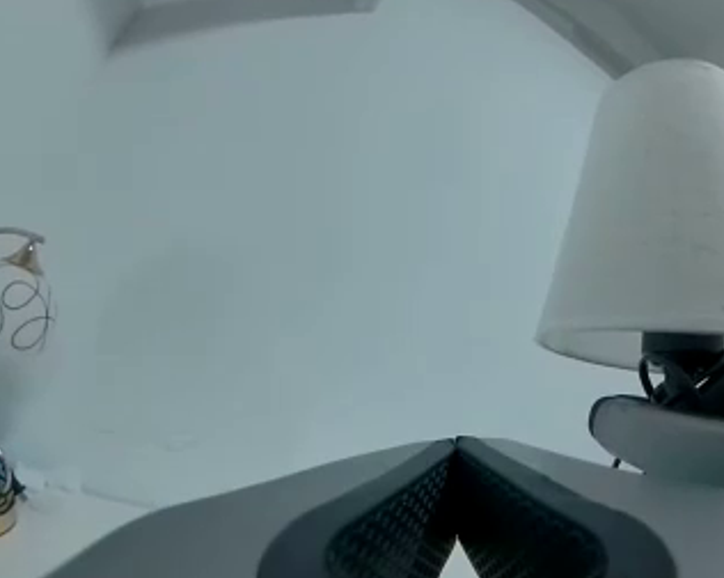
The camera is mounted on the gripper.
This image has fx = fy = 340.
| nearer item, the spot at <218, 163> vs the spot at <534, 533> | The spot at <534, 533> |
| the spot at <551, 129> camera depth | 99.6 cm |
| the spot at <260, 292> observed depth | 69.4 cm |
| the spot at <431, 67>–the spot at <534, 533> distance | 109.1 cm |
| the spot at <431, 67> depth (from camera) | 88.5 cm |
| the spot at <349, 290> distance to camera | 74.0 cm |
